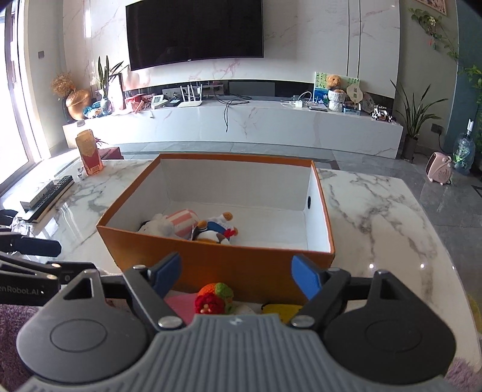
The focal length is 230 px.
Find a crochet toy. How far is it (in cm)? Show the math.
Position in the image: (214, 297)
Endpoints: (195, 298), (233, 298)
Size in the image = 233 - 195 = 38 px
True size ~ 4.2 cm
Distance = focal length * true size / size in the image = 230 * 4.2 / 38 = 25.4 cm
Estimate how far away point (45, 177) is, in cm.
155.3
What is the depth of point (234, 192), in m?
0.447
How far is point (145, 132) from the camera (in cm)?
185.2
